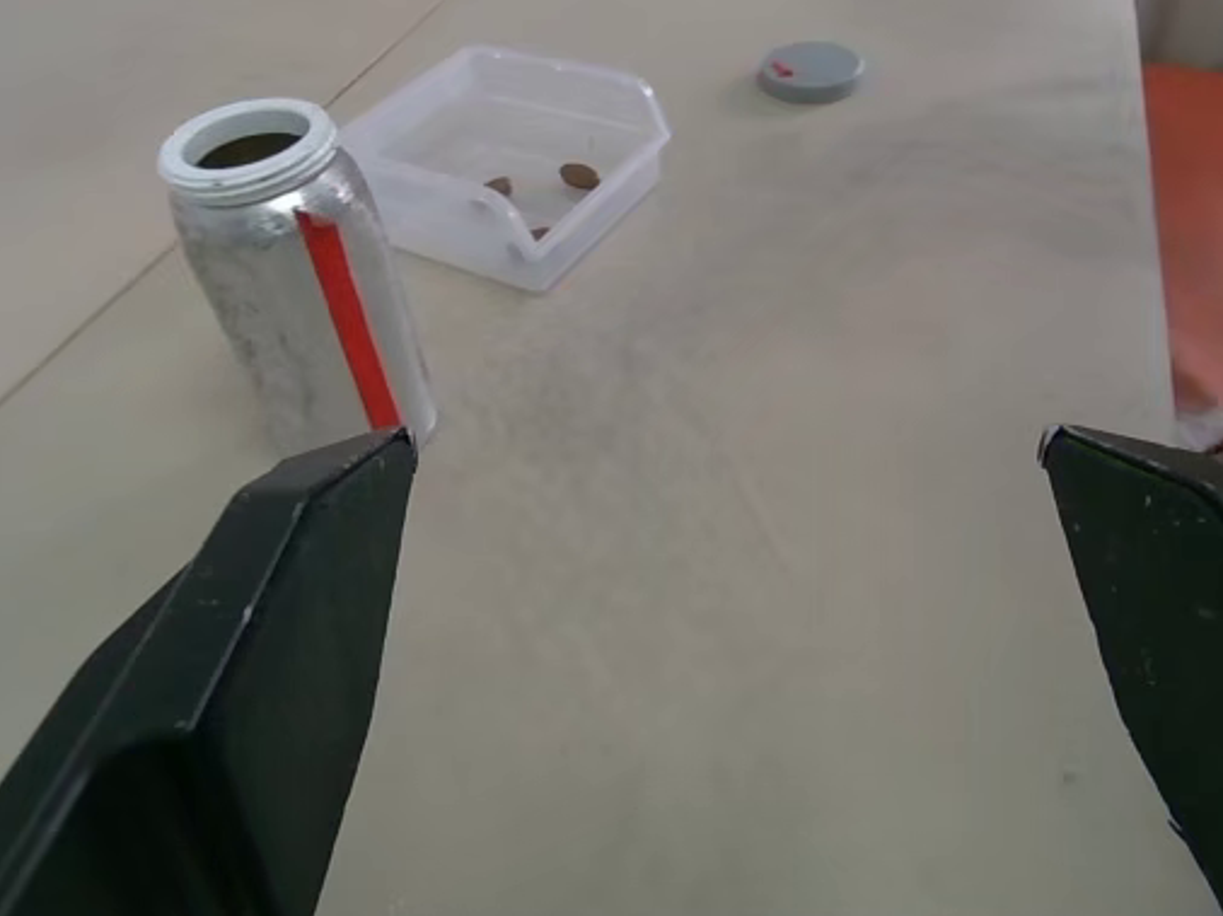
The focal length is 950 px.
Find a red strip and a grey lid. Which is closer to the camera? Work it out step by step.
Red strip: pixel (325, 242), depth: about 26.9 cm
Grey lid: pixel (801, 73), depth: about 49.4 cm
Comparison: 26.9 < 49.4
Answer: red strip
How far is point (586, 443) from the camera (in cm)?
33.0
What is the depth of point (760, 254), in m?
0.398
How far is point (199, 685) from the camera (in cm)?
5.8
